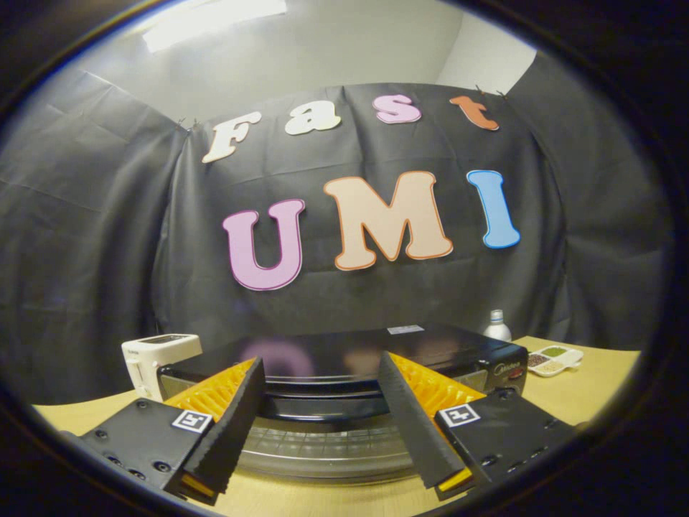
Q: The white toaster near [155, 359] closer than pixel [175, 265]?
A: yes
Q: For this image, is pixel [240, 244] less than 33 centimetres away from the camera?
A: no
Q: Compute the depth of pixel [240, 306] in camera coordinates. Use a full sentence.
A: Pixel [240, 306] lies at roughly 0.680 metres from the camera.
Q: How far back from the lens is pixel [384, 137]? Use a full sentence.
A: From where the picture was taken, pixel [384, 137] is about 0.734 metres away.
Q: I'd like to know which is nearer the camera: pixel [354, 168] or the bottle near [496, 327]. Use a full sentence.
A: Of pixel [354, 168] and the bottle near [496, 327], the shallower in depth is the bottle near [496, 327].
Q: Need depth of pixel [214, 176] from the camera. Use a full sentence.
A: Pixel [214, 176] has a depth from the camera of 0.787 metres.
